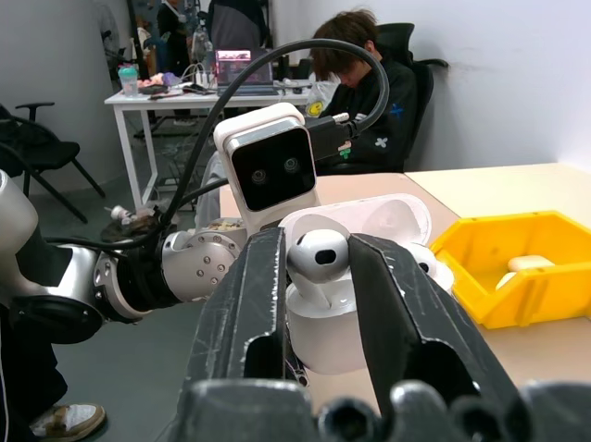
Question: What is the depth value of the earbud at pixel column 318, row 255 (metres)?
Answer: 0.10

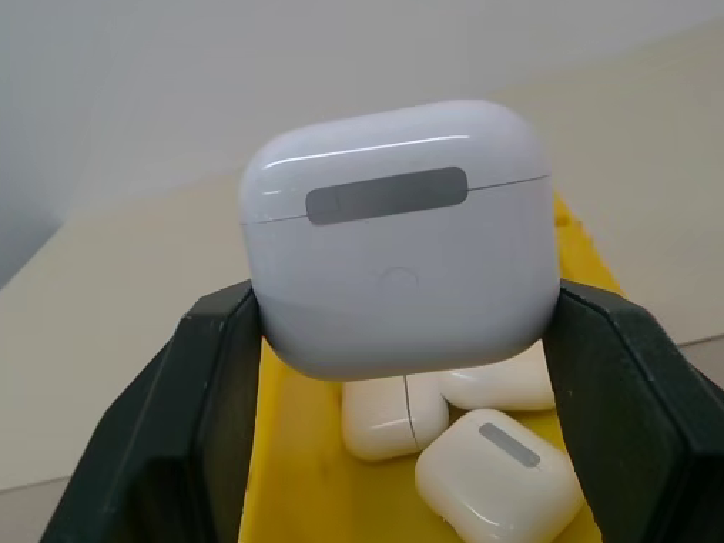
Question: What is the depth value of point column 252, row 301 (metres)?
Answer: 0.09

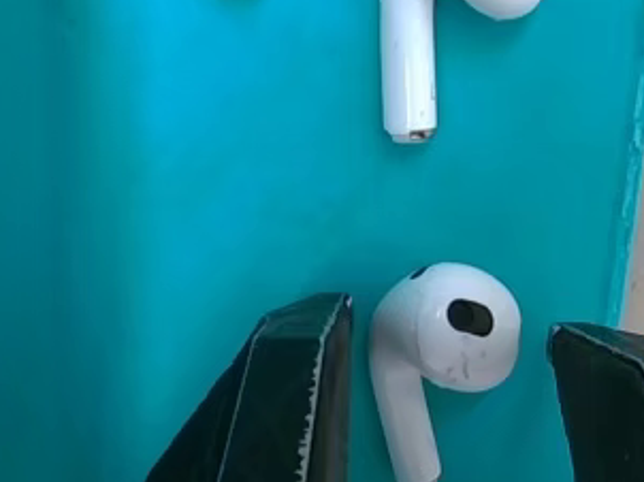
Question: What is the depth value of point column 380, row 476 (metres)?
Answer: 0.11

